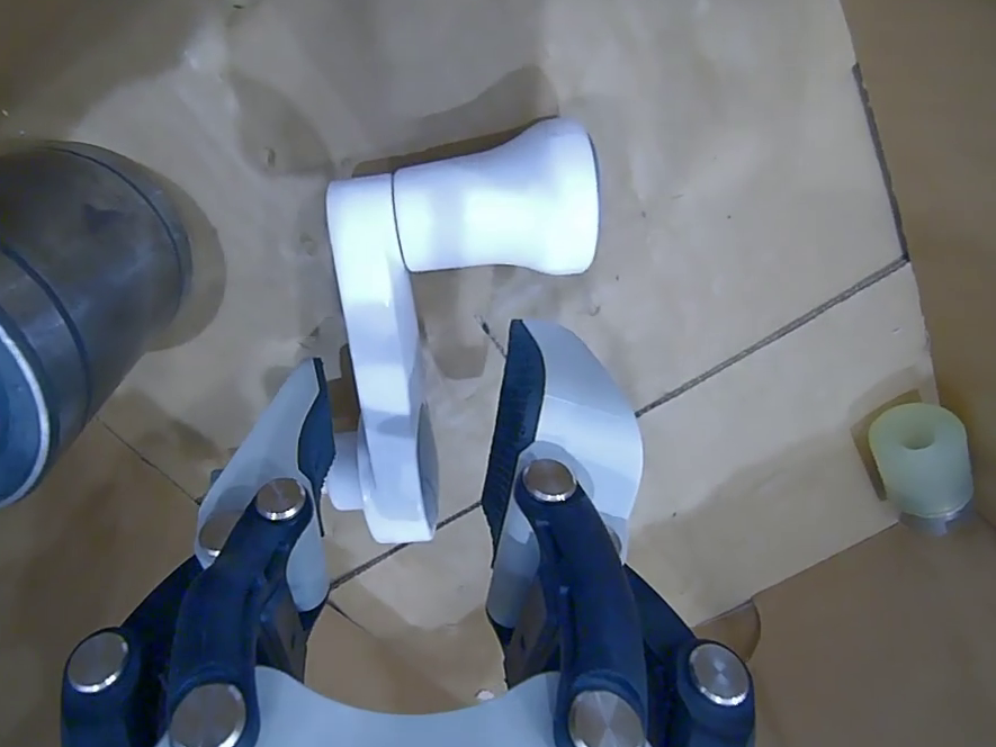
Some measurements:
What's the minimum gripper opening that fits around the small yellowish cap?
Answer: 0.028 m.
Estimate how far the white crank handle at (x=485, y=212) lies from the small yellowish cap at (x=918, y=453) in the physical scene.
Answer: 0.167 m.
